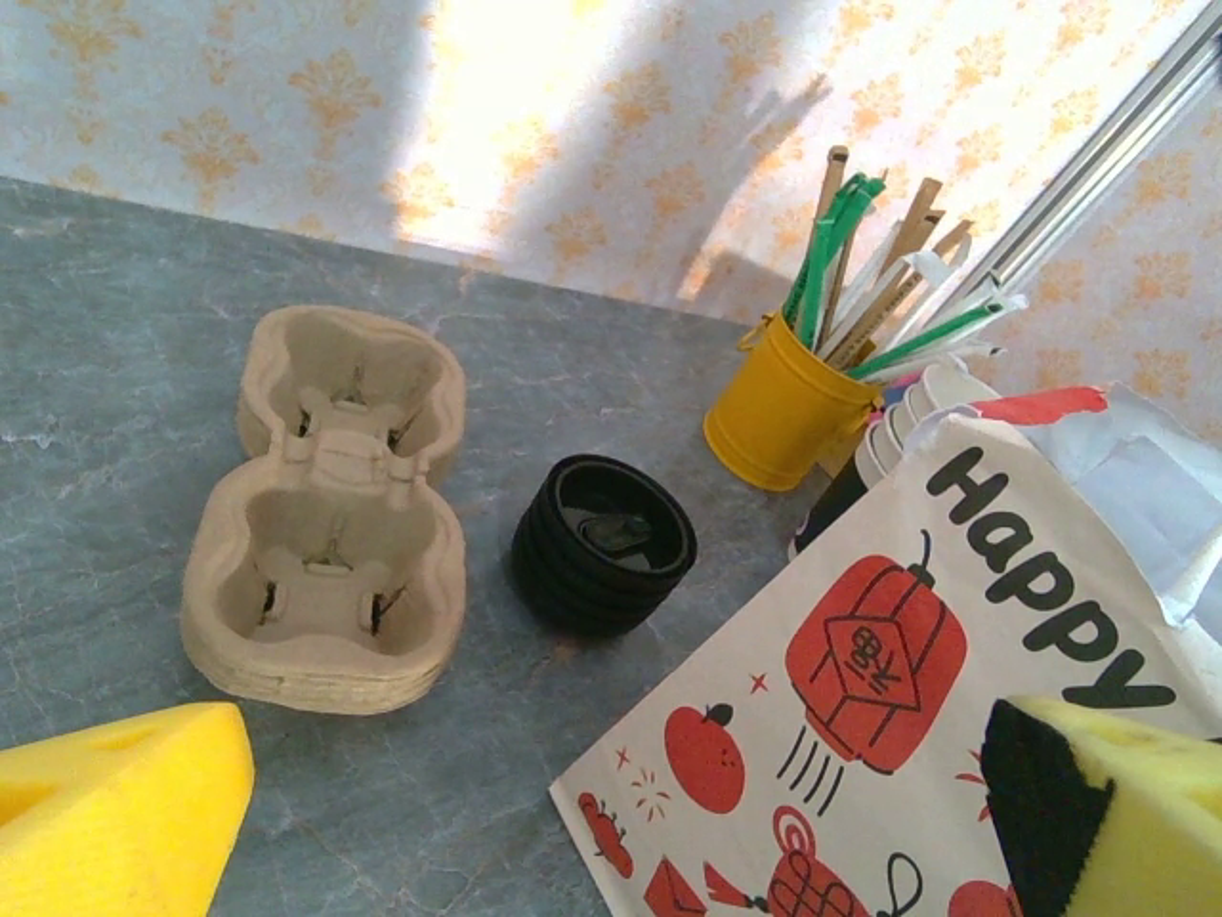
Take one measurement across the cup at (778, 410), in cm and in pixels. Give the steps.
True size ≈ 8.6 cm
Edge pixels: (733, 378), (828, 446)
Apparent size = sqrt((828 - 733)^2 + (446 - 378)^2) = 117 px
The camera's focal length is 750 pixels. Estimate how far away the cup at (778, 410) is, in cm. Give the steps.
Distance from the camera = focal length * true size / apparent size = 750 * 8.6 / 117 = 55.1 cm
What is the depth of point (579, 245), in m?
0.664
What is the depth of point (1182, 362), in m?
0.690
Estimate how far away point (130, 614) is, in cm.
32.0
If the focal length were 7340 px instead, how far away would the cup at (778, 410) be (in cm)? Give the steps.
Distance from the camera = focal length * true size / apparent size = 7340 * 8.6 / 117 = 539.5 cm
